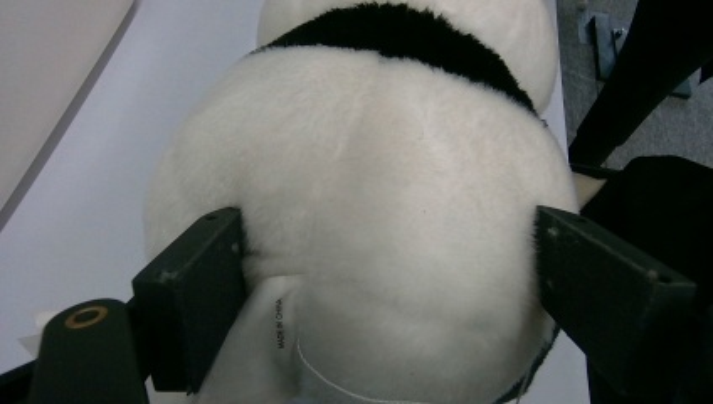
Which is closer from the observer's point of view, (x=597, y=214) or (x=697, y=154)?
(x=597, y=214)

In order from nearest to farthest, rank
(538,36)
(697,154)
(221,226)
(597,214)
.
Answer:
(221,226), (538,36), (597,214), (697,154)

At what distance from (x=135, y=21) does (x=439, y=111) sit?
26.5cm

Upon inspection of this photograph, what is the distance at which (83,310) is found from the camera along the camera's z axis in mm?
61

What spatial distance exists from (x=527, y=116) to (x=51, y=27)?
0.24 metres

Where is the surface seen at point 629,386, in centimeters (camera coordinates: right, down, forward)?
(4.8, 3.3, 6.4)

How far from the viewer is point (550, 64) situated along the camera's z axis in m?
0.16

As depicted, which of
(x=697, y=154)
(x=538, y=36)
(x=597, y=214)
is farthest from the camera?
(x=697, y=154)

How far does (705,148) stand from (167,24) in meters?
1.39

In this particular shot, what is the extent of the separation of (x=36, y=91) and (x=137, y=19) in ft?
0.32

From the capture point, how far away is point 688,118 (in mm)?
1085

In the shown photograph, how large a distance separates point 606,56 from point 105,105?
1401 mm

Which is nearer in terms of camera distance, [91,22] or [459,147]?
[459,147]

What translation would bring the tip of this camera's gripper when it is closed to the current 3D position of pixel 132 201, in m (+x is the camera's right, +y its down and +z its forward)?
(-0.135, -0.008, 0.090)

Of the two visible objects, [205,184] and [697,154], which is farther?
[697,154]

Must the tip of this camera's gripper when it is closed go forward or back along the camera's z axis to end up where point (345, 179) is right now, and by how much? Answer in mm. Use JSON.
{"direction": "back", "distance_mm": 28}

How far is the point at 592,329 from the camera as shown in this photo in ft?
0.23

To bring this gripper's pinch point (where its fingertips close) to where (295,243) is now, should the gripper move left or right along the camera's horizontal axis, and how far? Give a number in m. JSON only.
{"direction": "left", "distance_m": 0.024}

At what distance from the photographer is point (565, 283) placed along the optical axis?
79 mm

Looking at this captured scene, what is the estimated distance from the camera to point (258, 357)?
84mm

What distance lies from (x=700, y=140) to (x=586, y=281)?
1.38m

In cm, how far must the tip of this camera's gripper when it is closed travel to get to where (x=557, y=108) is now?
20.1

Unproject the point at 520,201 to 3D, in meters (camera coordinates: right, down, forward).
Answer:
(0.042, 0.000, 0.092)

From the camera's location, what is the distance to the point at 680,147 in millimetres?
1043

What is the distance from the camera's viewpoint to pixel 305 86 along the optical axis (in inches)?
3.66

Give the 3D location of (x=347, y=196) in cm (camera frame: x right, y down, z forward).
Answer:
(-0.2, -0.1, 8.5)

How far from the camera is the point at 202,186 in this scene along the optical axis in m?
0.10
